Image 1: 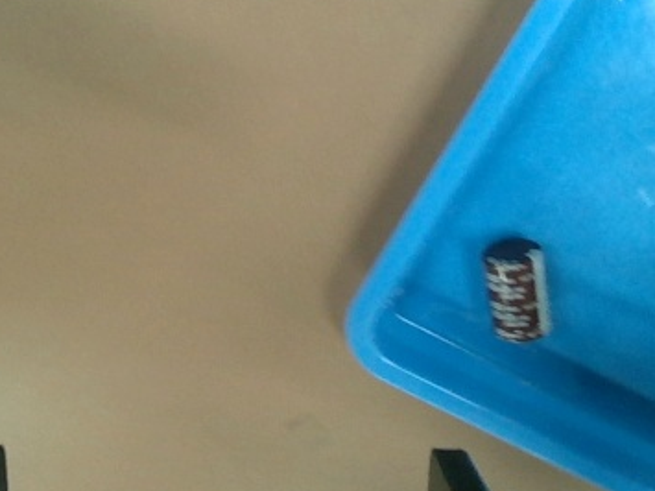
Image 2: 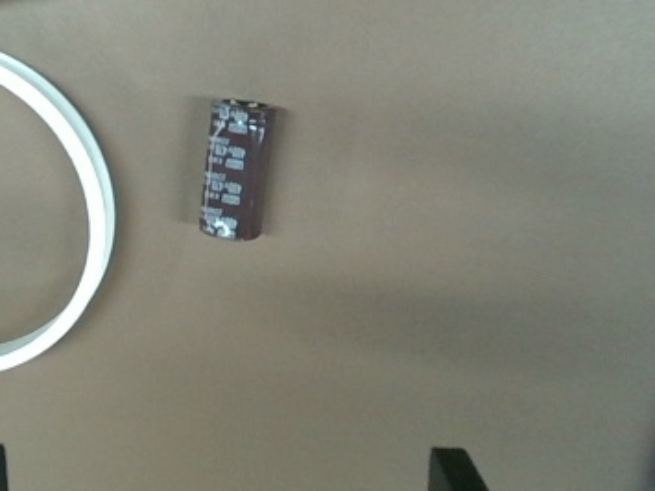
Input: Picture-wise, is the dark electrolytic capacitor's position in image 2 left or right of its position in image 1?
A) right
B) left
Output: B
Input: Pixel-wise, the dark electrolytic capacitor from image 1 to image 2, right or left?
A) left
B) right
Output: A
